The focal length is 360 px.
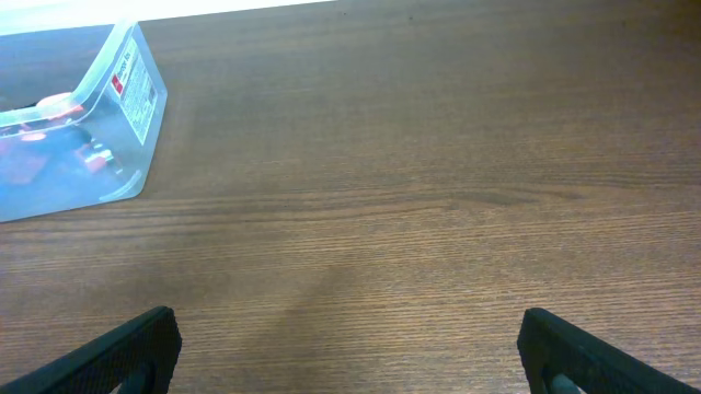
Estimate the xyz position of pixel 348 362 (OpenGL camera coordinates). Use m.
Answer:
(0.001, -0.095, -0.202)

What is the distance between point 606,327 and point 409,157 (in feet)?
0.587

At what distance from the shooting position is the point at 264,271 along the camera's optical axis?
244mm

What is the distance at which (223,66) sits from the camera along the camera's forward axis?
1.422 ft

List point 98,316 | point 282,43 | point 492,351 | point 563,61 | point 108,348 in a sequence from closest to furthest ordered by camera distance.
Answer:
point 108,348 < point 492,351 < point 98,316 < point 563,61 < point 282,43

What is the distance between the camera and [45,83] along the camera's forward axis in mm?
437

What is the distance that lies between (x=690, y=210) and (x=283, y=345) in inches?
11.66

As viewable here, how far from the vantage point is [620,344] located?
7.75 inches

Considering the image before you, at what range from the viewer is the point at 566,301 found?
0.215 metres

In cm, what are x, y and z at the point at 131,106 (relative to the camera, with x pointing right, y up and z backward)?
(-17.7, 7.3, -29.0)

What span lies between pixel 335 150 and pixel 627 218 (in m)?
0.228

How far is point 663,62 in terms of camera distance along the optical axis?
1.223 feet

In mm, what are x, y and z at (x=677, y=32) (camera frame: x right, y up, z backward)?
(384, 190, -411)

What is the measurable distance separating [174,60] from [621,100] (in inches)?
19.88

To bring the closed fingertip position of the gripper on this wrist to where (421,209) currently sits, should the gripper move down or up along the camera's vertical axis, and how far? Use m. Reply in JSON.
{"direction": "up", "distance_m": 0.024}

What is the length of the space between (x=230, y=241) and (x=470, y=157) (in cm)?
20.6

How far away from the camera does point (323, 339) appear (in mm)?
211

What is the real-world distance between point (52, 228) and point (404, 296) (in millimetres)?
283

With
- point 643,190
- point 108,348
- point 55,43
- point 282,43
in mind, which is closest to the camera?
point 108,348

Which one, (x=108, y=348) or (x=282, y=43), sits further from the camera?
(x=282, y=43)

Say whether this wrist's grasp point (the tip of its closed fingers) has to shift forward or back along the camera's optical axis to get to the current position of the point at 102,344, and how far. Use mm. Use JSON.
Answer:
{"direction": "back", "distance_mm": 25}

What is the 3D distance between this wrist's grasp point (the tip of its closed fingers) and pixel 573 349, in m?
0.052

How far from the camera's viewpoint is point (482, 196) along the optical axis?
27.3cm

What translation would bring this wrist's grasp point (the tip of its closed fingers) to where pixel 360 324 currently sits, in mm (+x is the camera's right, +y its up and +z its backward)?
(8, -43, -120)

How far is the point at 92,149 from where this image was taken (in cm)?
25.8

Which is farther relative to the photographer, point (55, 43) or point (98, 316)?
point (55, 43)
